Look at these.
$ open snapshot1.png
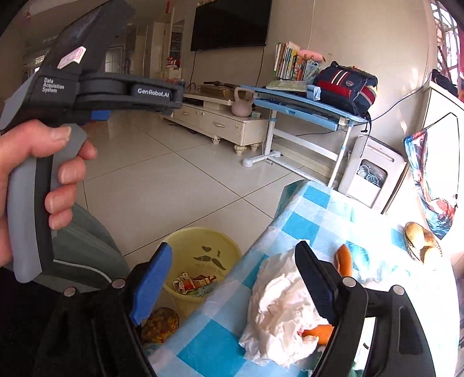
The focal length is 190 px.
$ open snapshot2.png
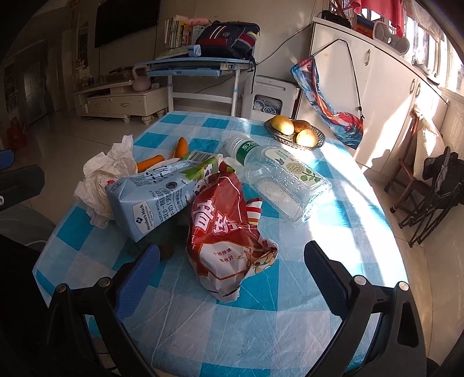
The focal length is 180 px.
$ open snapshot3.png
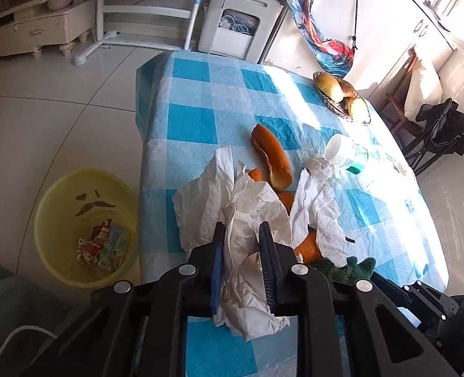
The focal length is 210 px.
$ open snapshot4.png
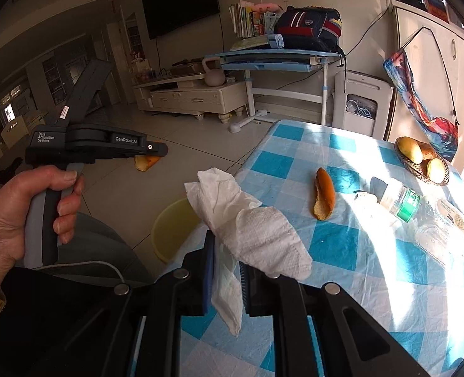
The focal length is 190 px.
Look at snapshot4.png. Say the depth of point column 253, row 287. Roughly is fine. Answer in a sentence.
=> The range from the camera to point column 253, row 287 is 7 centimetres.
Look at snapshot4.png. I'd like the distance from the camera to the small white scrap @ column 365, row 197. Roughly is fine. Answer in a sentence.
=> The small white scrap @ column 365, row 197 lies at roughly 19 centimetres from the camera.
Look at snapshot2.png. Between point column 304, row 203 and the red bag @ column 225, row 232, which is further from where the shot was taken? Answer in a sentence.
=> Comparing how far the red bag @ column 225, row 232 and point column 304, row 203 are from the camera, the farther is point column 304, row 203.
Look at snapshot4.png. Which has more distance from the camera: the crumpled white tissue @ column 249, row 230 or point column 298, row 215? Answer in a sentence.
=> Looking at point column 298, row 215 and the crumpled white tissue @ column 249, row 230, the one further back is point column 298, row 215.
